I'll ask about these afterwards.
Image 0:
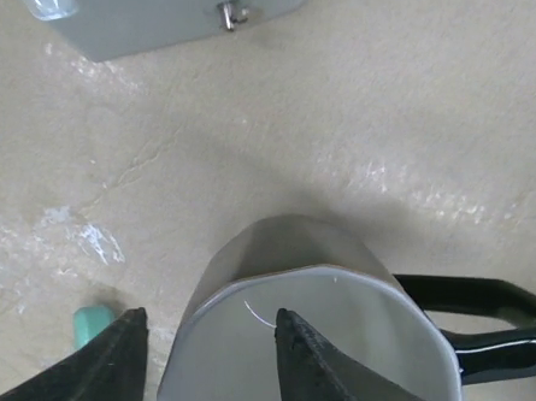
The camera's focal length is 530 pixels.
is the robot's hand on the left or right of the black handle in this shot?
left

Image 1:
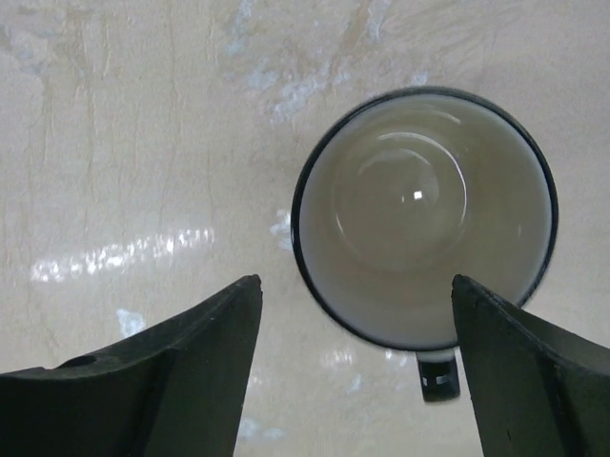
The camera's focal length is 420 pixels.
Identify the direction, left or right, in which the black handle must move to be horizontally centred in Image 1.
left

